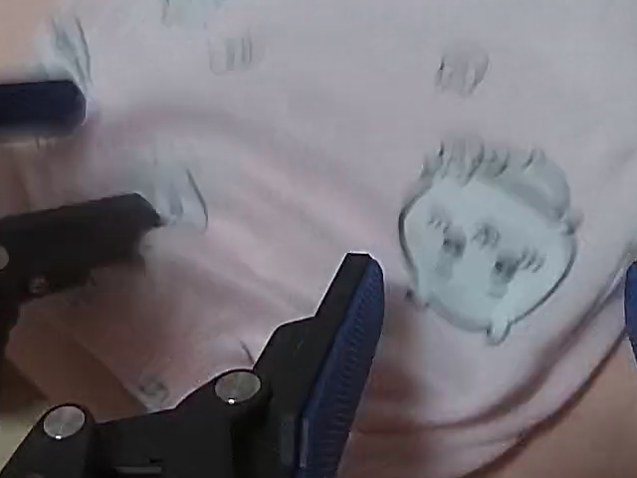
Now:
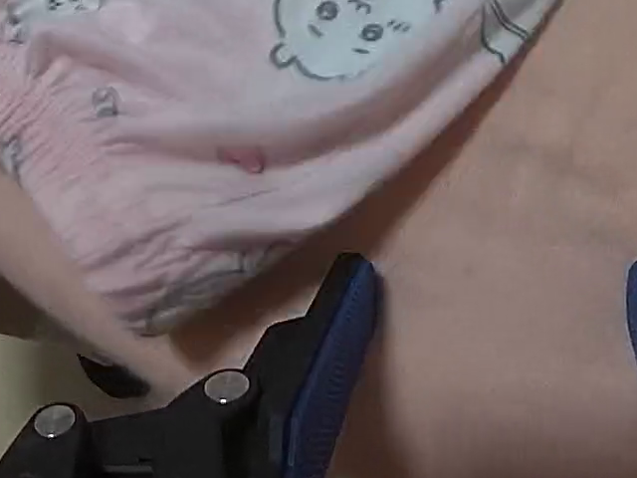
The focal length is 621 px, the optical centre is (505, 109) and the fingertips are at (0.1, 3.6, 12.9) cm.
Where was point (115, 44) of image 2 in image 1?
[239, 277]
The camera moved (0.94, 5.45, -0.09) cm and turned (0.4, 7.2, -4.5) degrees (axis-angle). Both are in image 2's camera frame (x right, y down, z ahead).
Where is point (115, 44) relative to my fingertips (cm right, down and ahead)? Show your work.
Same point in image 1: (239, 277)
Lens distortion: too large to triangulate
Estimated depth: about 13.4 cm
Right of the camera: about -9.9 cm
Down from the camera: about -1.7 cm
Offset = (right, down, depth) - fingertips = (-9.9, -1.7, 13.4) - (0.1, 3.6, 12.9) = (-10.0, -5.3, 0.5) cm
Between the fingers? no
